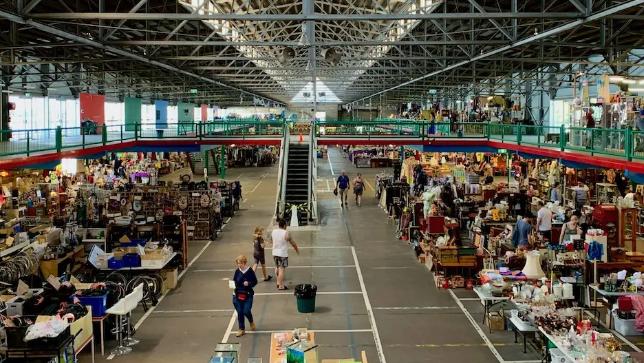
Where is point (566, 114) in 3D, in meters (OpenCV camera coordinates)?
(14.36, -3.90, 39.62)

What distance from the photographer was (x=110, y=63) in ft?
123

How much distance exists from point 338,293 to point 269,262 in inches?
151

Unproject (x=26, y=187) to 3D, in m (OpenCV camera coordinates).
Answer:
(-11.79, 0.22, 26.27)

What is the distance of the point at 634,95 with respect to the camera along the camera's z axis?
2725 centimetres

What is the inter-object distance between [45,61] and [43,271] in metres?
11.8

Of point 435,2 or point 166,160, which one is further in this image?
point 166,160

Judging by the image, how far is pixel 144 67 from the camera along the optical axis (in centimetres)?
3766

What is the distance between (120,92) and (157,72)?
39.0 ft

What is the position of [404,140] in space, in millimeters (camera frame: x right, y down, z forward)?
(3801, -1888, 30764)

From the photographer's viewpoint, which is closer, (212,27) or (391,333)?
(391,333)

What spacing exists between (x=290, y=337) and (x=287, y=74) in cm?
4252

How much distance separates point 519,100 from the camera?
141 ft

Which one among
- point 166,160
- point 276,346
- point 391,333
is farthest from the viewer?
point 166,160

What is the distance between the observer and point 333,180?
150 ft

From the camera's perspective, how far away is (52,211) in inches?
939

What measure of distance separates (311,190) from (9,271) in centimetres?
1422

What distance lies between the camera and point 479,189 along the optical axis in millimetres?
27864

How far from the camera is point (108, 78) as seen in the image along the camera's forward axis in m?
46.5

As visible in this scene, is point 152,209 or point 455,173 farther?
point 455,173

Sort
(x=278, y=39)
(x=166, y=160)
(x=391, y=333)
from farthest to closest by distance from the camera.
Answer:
(x=166, y=160), (x=278, y=39), (x=391, y=333)

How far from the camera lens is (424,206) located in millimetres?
20838

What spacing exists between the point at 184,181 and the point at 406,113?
45.5m
